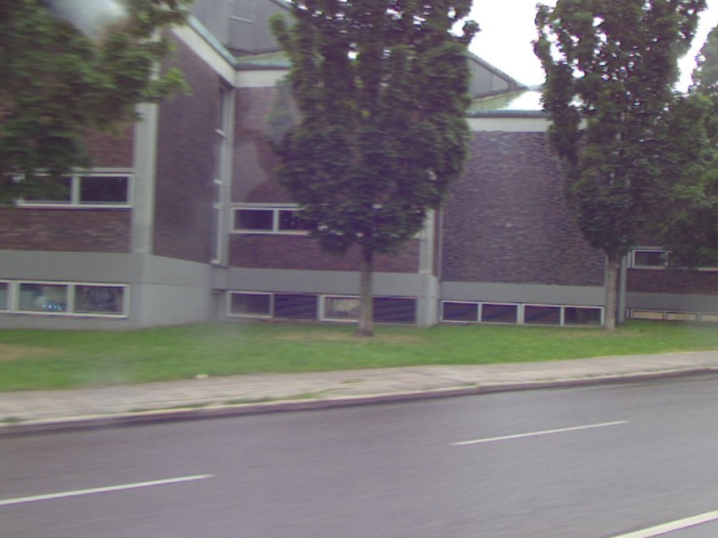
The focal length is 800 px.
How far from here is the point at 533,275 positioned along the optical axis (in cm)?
3363

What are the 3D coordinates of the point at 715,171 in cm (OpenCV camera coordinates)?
(1343, -350, 3058)

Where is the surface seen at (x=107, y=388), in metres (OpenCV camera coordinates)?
(-3.64, 1.68, 11.49)

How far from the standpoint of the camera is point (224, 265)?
28.1 metres

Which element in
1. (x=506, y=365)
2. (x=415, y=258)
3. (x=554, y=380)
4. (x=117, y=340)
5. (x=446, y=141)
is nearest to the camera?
(x=554, y=380)

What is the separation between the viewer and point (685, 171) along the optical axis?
2626 cm

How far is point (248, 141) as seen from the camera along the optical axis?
2818cm

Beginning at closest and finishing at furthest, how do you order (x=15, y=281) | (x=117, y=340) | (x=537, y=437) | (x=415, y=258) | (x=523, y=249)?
(x=537, y=437)
(x=117, y=340)
(x=15, y=281)
(x=415, y=258)
(x=523, y=249)

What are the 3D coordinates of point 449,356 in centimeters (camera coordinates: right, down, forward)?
(186, 173, 1653)

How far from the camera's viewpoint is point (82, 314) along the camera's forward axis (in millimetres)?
21293

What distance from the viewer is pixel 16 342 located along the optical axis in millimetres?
16698

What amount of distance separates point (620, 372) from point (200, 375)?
813 centimetres

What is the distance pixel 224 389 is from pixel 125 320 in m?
10.3

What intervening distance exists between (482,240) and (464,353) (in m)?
17.6

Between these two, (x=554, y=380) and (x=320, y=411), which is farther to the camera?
(x=554, y=380)

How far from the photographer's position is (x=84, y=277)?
2129cm

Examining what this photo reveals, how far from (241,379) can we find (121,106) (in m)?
6.49

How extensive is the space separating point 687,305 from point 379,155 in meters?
25.4

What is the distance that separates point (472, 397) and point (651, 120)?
17077 millimetres

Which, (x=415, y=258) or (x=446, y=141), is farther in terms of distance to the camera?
(x=415, y=258)

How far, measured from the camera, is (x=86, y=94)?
46.9 feet

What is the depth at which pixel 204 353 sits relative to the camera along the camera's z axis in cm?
1521

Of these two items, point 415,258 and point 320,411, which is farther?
point 415,258
